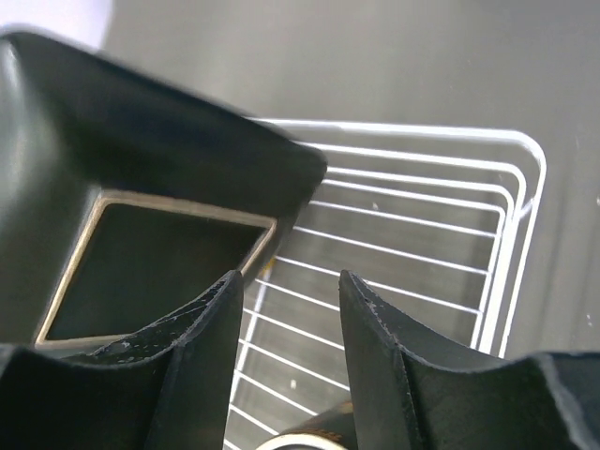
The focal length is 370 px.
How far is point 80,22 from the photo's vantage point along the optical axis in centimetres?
71.1

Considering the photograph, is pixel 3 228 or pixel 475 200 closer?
pixel 3 228

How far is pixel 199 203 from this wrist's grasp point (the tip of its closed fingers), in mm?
68

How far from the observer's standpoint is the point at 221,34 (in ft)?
1.679

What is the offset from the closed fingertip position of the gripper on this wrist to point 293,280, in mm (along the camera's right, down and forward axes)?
(-2, 33, 223)

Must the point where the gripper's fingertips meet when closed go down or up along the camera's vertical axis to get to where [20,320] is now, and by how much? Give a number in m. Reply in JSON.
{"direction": "down", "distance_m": 0.022}

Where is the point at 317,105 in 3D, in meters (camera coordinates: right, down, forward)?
(0.019, -0.135, 0.405)

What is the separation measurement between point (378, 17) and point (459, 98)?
0.140 metres

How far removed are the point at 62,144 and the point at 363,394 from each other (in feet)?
0.436

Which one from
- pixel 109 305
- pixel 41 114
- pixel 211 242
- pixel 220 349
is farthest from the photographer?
pixel 211 242

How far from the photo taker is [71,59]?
0.426ft

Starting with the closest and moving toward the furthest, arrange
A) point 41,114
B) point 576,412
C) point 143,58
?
point 576,412
point 41,114
point 143,58

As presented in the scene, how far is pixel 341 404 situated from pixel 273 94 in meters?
0.343

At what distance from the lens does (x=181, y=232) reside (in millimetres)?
188

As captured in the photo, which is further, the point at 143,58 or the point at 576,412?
the point at 143,58

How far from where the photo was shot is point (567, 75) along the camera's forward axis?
0.958 feet

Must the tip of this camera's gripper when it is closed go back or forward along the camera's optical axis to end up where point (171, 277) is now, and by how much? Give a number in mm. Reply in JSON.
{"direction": "forward", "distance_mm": 52}

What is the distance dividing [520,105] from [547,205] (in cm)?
8.9

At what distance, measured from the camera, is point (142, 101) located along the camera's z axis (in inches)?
5.83

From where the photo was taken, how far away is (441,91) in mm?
340

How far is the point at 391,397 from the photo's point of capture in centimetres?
7.0

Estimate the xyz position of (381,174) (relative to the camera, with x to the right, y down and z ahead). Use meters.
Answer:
(0.078, -0.051, 0.351)

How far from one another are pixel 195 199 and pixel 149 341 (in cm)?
11.4

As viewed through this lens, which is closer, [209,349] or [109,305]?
[209,349]

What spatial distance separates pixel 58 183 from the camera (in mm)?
140

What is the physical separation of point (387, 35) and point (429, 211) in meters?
0.198

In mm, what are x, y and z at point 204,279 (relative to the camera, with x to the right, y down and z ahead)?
(-57, 31, 222)
